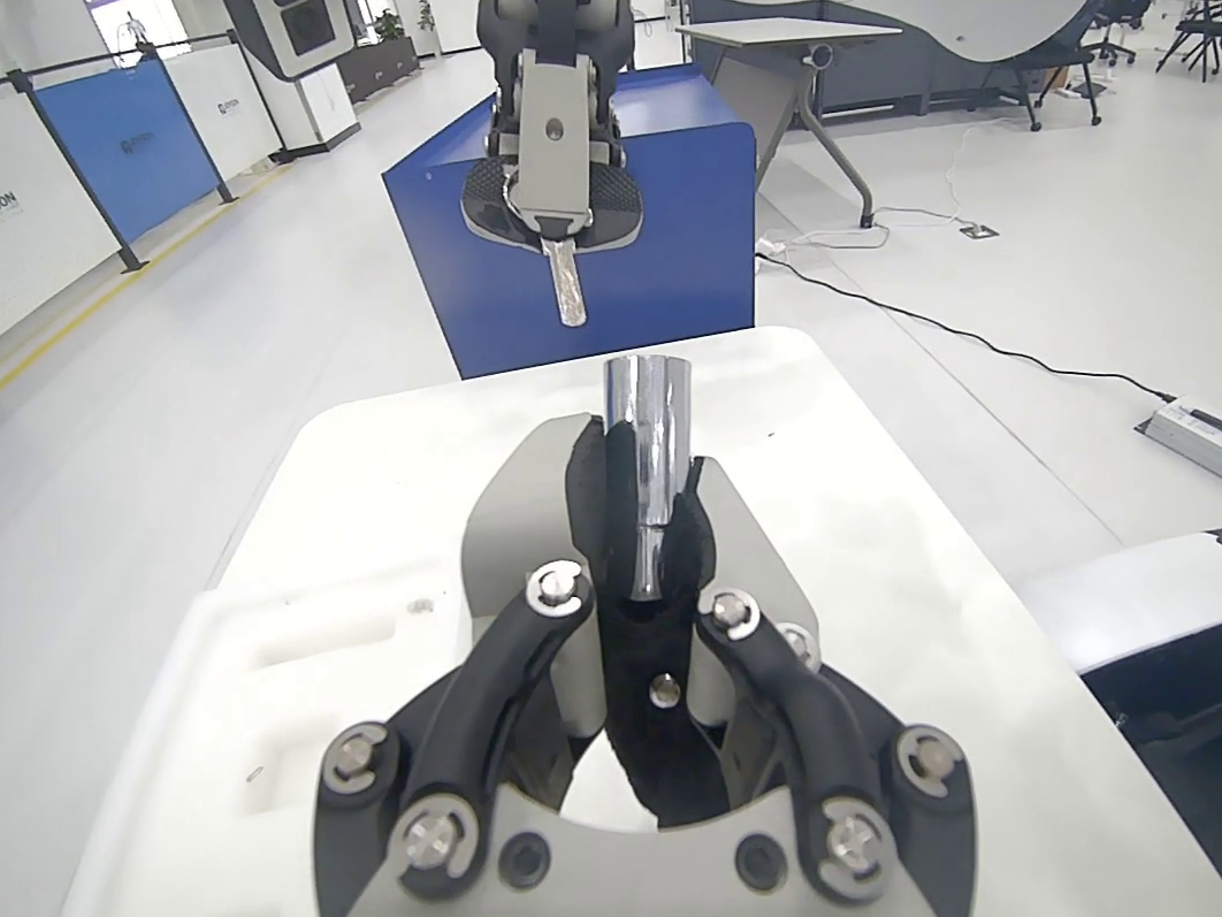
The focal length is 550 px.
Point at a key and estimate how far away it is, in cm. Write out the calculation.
Position in the image: (570, 287)
Edge pixels: (555, 241), (574, 327)
Size in the image = √((574 - 555)² + (327 - 241)²) = 88 px
Real size ≈ 2.6 cm
Distance = focal length · real size / size in the image = 550 · 2.6 / 88 = 16.2 cm
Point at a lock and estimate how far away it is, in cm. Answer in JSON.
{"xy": [648, 409], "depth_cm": 12.1}
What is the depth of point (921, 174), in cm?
287.5
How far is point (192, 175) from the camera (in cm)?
396.8
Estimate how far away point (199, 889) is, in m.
0.26
